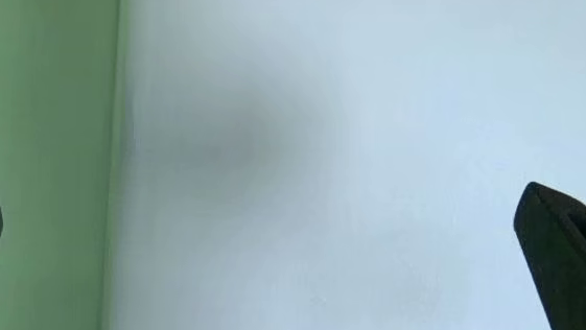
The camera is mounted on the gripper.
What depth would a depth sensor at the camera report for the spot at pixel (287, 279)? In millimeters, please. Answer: 282 mm
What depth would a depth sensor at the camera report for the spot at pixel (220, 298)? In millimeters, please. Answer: 280 mm
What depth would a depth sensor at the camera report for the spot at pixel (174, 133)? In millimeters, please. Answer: 287 mm
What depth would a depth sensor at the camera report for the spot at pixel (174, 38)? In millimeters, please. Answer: 292 mm
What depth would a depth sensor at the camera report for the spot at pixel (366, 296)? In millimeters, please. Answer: 283 mm
